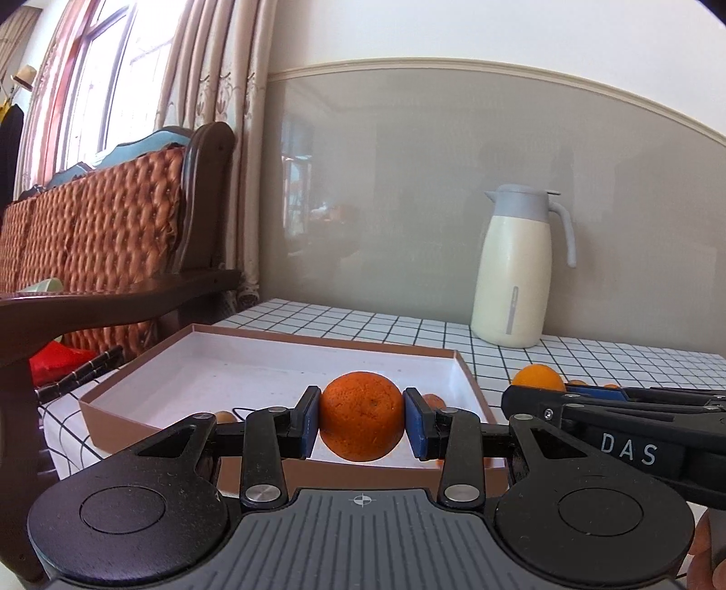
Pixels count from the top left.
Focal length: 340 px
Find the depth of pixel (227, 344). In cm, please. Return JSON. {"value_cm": 39.8}
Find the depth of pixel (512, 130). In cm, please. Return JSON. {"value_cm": 57.1}
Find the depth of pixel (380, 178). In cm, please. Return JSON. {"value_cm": 66.9}
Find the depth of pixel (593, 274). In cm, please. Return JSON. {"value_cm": 58.7}
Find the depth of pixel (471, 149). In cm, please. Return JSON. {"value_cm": 60.6}
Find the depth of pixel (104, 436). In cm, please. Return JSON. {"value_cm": 20.0}
